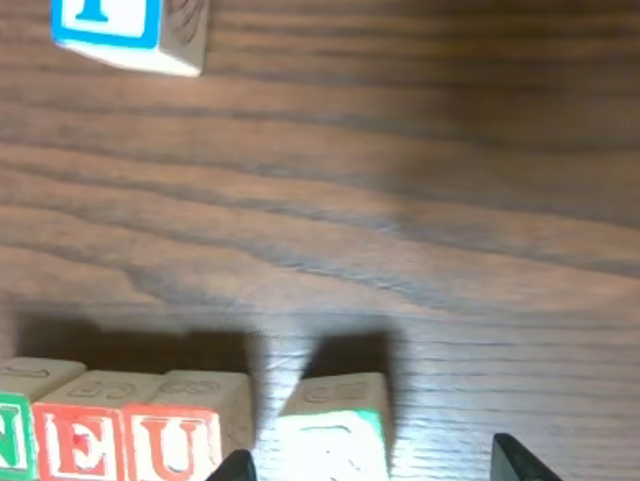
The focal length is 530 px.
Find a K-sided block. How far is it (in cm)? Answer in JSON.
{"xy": [137, 33], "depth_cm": 13.6}
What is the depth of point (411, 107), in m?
0.16
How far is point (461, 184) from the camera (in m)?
0.16
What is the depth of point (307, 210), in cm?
17.1
